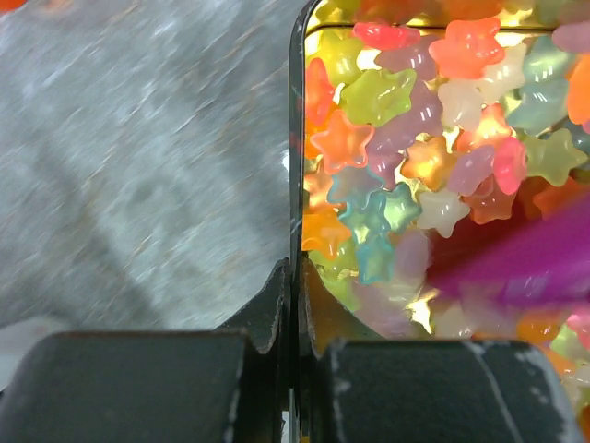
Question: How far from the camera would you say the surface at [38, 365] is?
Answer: 33 millimetres

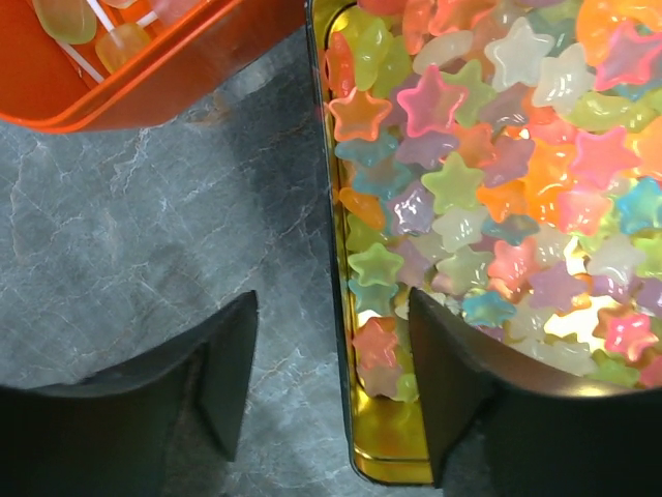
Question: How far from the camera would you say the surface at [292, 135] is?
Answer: 165 millimetres

